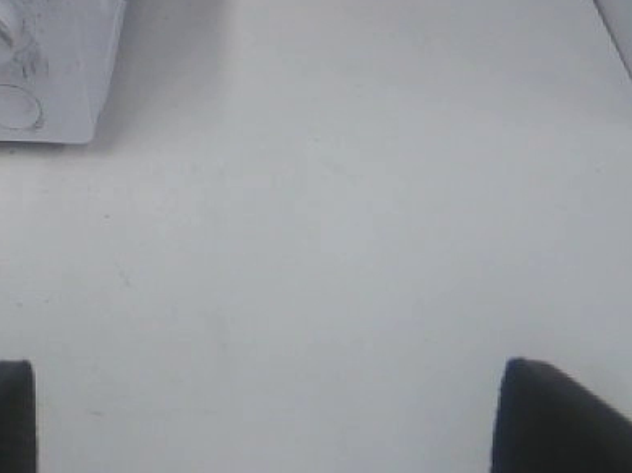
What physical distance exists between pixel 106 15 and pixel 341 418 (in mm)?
300

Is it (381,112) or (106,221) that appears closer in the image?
(106,221)

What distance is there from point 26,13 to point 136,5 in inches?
8.55

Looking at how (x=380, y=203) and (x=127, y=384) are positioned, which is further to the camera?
(x=380, y=203)

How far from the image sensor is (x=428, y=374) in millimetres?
444

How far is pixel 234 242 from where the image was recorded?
0.49 meters

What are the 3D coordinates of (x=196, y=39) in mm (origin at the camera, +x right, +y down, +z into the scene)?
(-92, -152, 615)

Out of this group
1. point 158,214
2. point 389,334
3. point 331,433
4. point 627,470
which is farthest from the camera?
point 158,214

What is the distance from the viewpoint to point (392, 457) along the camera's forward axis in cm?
41.1

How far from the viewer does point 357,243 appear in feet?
1.64

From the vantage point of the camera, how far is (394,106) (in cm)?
58.7

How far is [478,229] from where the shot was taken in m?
0.52

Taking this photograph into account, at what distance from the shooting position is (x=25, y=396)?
0.11 metres

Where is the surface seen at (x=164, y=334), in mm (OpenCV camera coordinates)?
(-83, 54, 443)

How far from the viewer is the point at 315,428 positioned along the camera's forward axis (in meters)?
0.42

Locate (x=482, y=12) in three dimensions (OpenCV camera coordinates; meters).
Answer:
(0.137, -0.186, 0.676)

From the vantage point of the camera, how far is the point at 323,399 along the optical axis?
0.43 metres

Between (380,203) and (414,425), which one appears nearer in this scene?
(414,425)

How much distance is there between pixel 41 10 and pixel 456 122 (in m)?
0.29

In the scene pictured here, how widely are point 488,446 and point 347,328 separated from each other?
95mm

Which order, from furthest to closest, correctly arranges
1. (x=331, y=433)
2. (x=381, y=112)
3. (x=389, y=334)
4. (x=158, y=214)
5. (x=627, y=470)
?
(x=381, y=112) > (x=158, y=214) > (x=389, y=334) > (x=331, y=433) > (x=627, y=470)

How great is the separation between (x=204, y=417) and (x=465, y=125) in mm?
289

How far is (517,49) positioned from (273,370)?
0.35 m
